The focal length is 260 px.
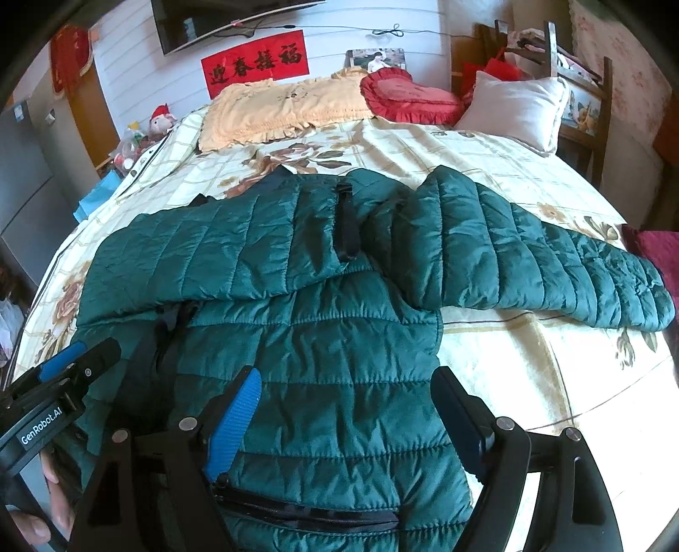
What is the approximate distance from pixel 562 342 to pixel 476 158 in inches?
15.41

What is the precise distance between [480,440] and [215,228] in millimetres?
276

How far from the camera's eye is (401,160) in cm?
39.3

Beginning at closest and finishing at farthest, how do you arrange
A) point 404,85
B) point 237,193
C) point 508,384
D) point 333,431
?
point 333,431, point 508,384, point 237,193, point 404,85

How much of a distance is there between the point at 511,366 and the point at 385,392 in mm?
109

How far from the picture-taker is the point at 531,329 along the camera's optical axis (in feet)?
0.585

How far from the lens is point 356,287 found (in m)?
0.202

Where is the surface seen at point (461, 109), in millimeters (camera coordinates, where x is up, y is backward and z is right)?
(681, -672, 422)

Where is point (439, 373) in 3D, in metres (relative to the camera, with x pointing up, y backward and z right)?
(-0.029, -0.100, 0.040)

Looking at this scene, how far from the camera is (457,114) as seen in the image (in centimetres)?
67.3

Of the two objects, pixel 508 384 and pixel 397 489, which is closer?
pixel 397 489

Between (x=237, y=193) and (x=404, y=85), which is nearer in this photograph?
(x=237, y=193)

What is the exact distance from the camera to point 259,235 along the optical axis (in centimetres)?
23.6

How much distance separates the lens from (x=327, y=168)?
1.327 feet

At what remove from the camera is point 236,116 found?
741mm

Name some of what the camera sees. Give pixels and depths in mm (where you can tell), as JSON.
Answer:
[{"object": "wooden chair", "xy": [586, 105]}, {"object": "flowered cream sheet", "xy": [530, 374], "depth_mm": 163}, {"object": "zipped pocket", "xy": [305, 513], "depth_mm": 109}]

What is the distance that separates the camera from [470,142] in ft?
1.519

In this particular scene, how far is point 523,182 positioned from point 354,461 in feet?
1.590
